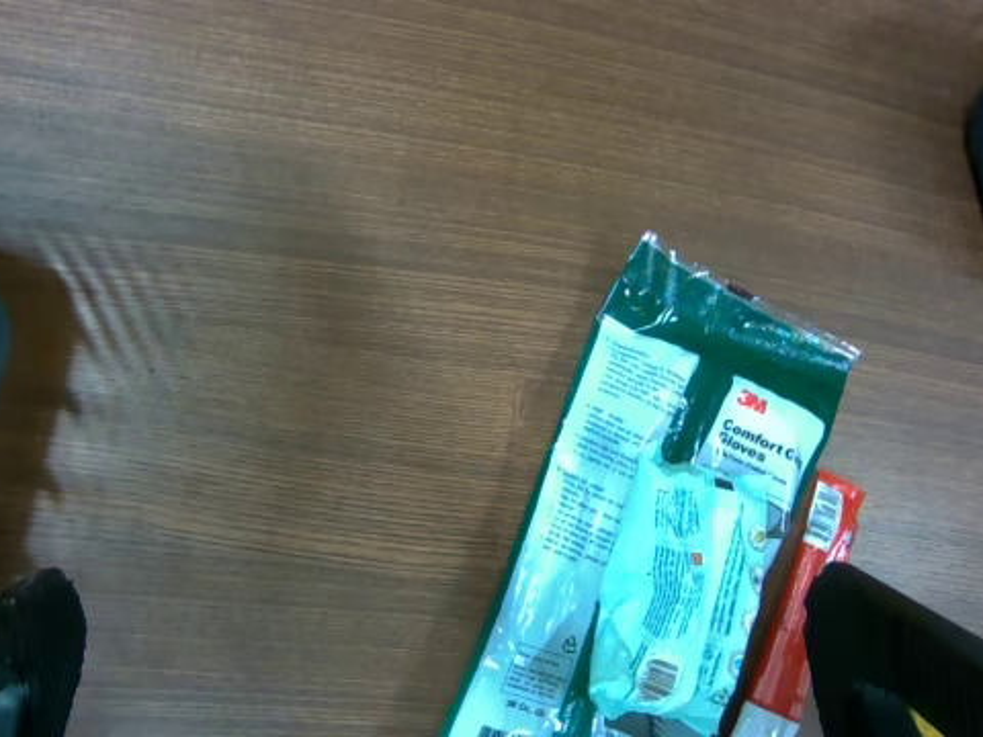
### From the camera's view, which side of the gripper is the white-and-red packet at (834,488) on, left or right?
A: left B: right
B

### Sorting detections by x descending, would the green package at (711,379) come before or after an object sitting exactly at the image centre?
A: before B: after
A

